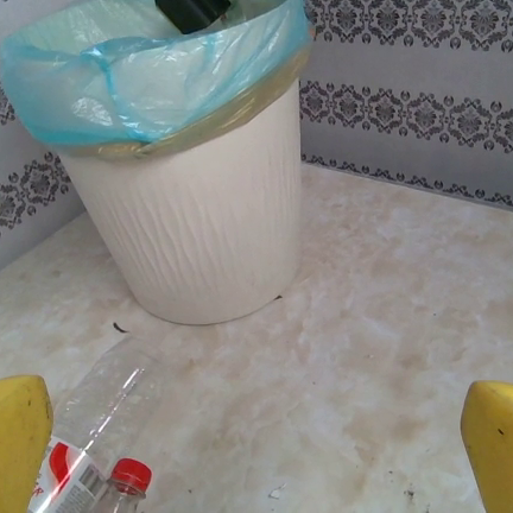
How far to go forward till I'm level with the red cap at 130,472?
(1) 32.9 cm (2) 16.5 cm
(2) 16.5 cm

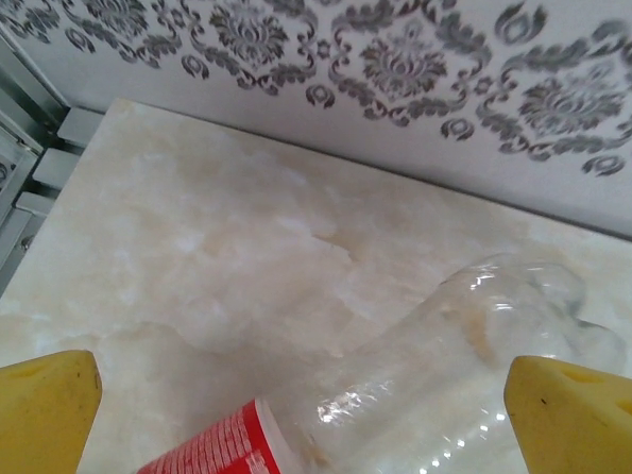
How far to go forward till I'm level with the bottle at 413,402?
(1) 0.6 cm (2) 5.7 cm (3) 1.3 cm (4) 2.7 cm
(2) 5.7 cm

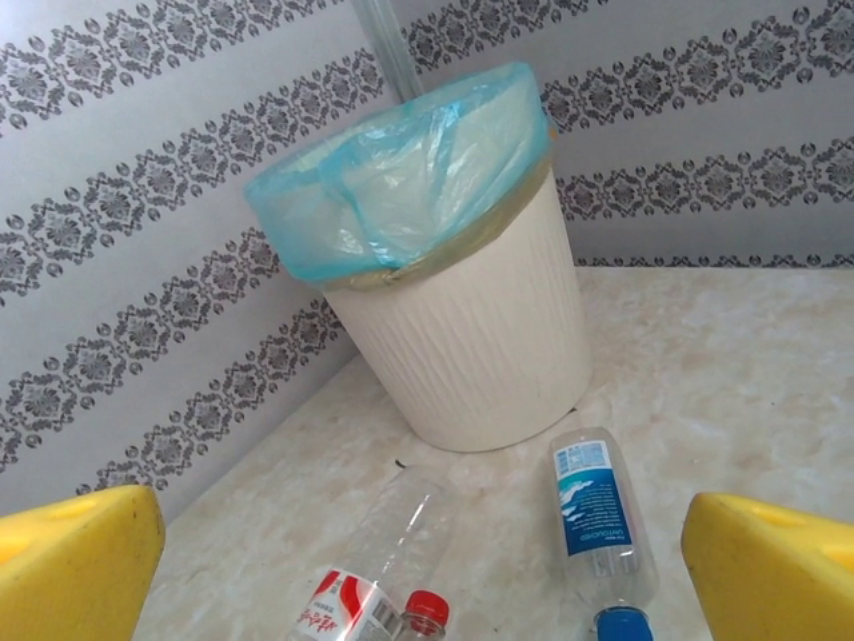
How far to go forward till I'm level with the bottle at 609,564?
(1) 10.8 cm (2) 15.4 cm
(2) 15.4 cm

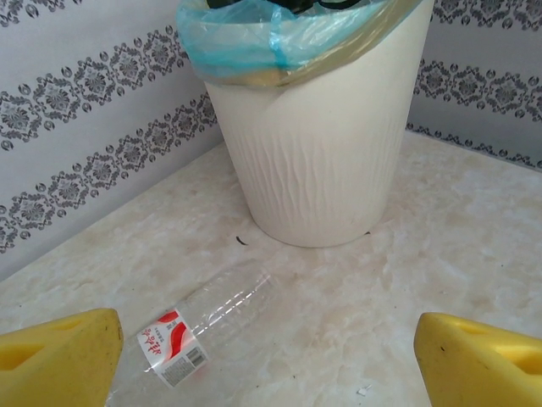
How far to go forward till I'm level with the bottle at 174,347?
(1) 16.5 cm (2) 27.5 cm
(1) 16.5 cm

